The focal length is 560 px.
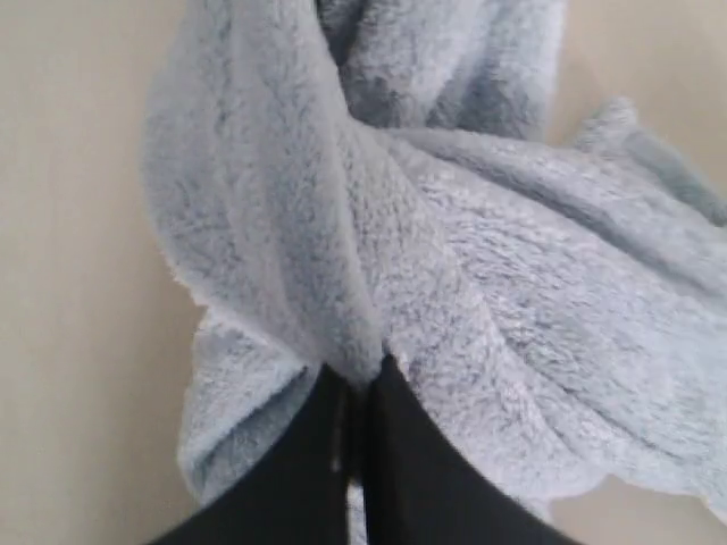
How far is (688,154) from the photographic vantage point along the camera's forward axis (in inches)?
10.56

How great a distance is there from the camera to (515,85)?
22.6 centimetres

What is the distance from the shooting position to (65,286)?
196 mm

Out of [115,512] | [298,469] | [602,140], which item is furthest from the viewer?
[602,140]

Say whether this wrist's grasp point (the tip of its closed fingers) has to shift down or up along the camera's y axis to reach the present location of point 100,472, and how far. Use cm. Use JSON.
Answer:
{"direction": "down", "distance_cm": 3.9}

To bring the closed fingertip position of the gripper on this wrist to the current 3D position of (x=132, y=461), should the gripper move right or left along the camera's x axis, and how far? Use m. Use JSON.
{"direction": "left", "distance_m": 0.073}

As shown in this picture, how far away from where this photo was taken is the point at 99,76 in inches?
8.88

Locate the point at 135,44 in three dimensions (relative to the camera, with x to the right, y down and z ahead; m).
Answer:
(-0.093, -0.084, 0.232)

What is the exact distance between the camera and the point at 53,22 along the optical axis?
231 mm

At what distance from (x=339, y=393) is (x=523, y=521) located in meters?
0.041

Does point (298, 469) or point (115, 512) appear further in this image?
point (115, 512)

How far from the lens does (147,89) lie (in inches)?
8.93

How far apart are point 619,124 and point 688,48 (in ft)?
0.259

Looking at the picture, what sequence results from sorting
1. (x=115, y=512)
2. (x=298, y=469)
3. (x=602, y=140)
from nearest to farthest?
(x=298, y=469) < (x=115, y=512) < (x=602, y=140)

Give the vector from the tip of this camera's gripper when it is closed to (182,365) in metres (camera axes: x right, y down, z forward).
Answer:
(-0.061, 0.008, 0.073)

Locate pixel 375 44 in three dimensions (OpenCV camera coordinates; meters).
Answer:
(0.005, -0.074, 0.204)

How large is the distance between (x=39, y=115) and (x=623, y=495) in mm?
261

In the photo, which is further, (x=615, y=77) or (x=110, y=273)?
(x=615, y=77)

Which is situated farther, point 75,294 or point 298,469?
point 75,294

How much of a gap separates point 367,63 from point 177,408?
0.138 metres

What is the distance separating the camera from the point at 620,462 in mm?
194

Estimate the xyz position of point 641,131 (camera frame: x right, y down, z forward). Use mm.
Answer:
(128, -54, 259)

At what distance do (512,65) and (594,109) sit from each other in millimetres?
65

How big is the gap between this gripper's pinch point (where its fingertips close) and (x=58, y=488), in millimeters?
117

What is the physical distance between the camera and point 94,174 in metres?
0.212

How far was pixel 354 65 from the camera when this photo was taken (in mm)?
206
